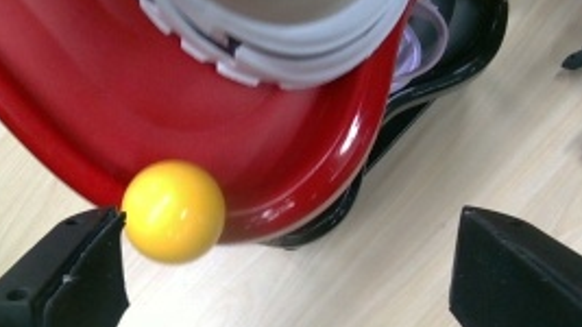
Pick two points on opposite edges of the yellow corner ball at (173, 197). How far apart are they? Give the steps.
True size ~ 3.0 cm
Edges: (173, 162), (173, 262)
Size in the image = 262 - 162 = 100 px
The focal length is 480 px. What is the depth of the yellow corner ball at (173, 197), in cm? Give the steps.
Depth = focal length * true size / size in the image = 480 * 3.0 / 100 = 14.4 cm
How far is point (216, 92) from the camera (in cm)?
16.6
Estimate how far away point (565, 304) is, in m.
0.068
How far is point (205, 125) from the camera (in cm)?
16.8
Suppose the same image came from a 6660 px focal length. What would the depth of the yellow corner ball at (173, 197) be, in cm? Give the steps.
Depth = focal length * true size / size in the image = 6660 * 3.0 / 100 = 199.8 cm
